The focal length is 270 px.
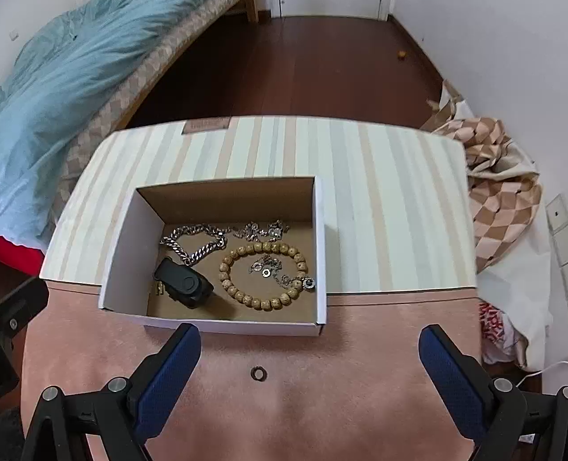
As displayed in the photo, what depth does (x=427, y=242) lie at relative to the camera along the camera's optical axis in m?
0.258

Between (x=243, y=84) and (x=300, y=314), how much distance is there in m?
1.257

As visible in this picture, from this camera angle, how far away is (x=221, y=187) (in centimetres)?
23.5

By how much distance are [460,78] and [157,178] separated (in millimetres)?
1233

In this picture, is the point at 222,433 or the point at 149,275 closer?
the point at 222,433

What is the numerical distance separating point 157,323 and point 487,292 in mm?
637

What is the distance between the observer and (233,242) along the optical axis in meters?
0.274

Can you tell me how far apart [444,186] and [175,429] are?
0.395m

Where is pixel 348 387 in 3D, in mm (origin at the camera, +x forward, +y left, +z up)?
(201, -53, -133)

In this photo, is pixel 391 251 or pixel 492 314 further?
pixel 492 314

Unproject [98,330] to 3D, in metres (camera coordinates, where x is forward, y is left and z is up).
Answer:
(0.241, 0.211, -0.106)

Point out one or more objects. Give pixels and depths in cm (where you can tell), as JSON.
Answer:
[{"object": "small dark ring", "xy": [259, 373]}, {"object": "table", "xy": [378, 195], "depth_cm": 28.9}, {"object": "pink cloth", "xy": [312, 436], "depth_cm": 18.2}, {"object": "silver chain", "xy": [194, 242]}, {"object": "black band", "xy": [183, 287]}, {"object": "wooden bead bracelet", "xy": [263, 301]}]

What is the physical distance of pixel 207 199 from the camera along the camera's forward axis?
251mm

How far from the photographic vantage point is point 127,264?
0.721ft

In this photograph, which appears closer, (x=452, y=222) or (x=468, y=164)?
(x=452, y=222)

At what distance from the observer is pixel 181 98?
1190 mm

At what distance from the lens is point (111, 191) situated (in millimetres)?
335

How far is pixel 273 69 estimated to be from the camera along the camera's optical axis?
124.4 centimetres
